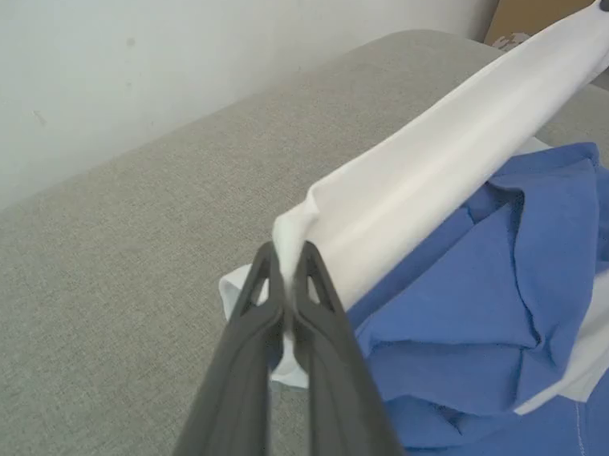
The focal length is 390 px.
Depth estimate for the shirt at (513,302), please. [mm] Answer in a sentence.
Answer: The camera sees the shirt at (513,302) at a depth of 224 millimetres.
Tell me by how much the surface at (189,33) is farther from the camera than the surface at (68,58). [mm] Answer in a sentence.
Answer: The extra depth of the surface at (189,33) over the surface at (68,58) is 75 millimetres.
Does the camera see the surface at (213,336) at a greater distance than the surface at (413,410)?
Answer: Yes
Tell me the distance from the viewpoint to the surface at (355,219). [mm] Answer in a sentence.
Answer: The depth of the surface at (355,219) is 138 millimetres.
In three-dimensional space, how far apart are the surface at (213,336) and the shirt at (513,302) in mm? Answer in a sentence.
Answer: The straight-line distance between the surface at (213,336) and the shirt at (513,302) is 173 millimetres.
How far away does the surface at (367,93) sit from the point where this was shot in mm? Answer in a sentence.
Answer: The range from the camera to the surface at (367,93) is 436 millimetres.
